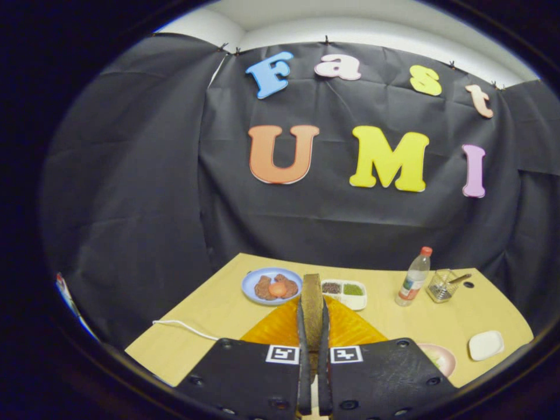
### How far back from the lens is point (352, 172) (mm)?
about 741mm

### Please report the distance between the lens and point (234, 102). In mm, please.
about 768mm

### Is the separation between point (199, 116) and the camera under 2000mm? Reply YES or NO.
YES

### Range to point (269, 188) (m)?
about 0.828m

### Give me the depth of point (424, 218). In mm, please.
about 670mm

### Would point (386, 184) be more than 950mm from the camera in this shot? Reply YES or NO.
NO

